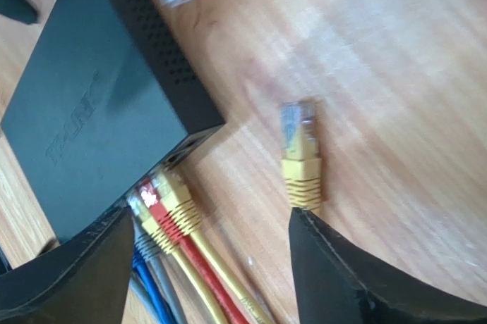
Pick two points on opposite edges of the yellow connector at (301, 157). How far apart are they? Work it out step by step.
Actual size ~ 1.4 cm
Edge pixels: (282, 158), (319, 157)
Size in the image = sqrt((319 - 282)**2 + (158 - 157)**2) = 37 px
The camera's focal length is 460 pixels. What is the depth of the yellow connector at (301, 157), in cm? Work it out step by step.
Distance from the camera = focal length * actual size / size in the image = 460 * 1.4 / 37 = 17.4 cm
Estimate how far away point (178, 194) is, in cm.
21.8
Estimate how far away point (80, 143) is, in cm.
24.9
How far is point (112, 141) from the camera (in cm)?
22.8
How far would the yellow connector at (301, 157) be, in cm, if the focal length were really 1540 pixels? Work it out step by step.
Distance from the camera = focal length * actual size / size in the image = 1540 * 1.4 / 37 = 58.3 cm
